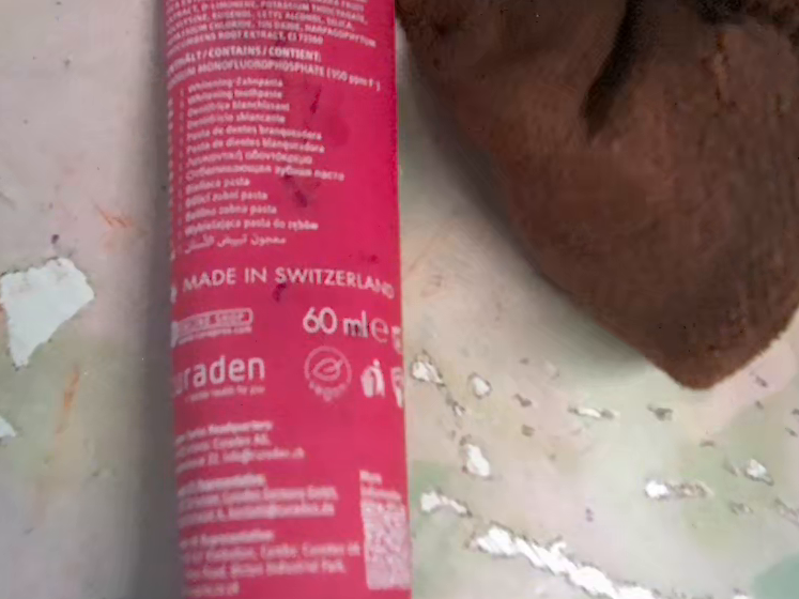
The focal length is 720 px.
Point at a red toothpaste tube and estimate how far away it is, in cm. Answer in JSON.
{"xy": [288, 369], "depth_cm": 9.6}
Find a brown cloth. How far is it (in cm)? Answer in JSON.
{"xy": [665, 97], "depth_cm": 10.2}
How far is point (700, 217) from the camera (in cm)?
10.3
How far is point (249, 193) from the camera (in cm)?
10.5
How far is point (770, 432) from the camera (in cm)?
12.5
